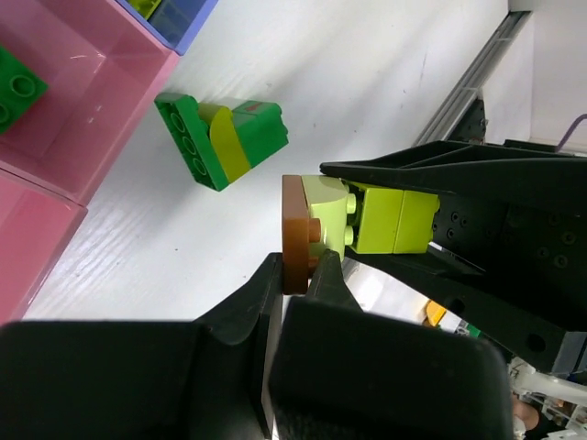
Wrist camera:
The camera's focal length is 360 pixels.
How do the pale yellow lego at pixel (326,215) and the spot at pixel (68,302) compare, which is closer to the camera? Reply in plain English.
Closer: the pale yellow lego at pixel (326,215)
In three-dimensional space, how far apart are the pale yellow lego at pixel (326,215) and the spot at pixel (67,159)? Reply in plain English.
Around 0.123m, point to point.
If I'm looking through this camera, how far away is the orange-brown lego at pixel (295,229)? Reply in plain English.
Somewhere near 0.131m.
Which one is closer up, the spot at pixel (204,288) or the spot at pixel (94,78)? Reply in plain English.
Should be the spot at pixel (94,78).
How much larger is the depth of the spot at pixel (155,185) than that of the spot at pixel (90,53)? Reply in plain English.
0.050m.
Which is closer to the camera if you compare the spot at pixel (249,103) and the spot at pixel (67,159)? Reply in plain English.
The closer one is the spot at pixel (67,159).
How distant is the spot at pixel (155,185) from the orange-brown lego at pixel (295,229)? Reply in plain English.
Best guess: 0.145m.
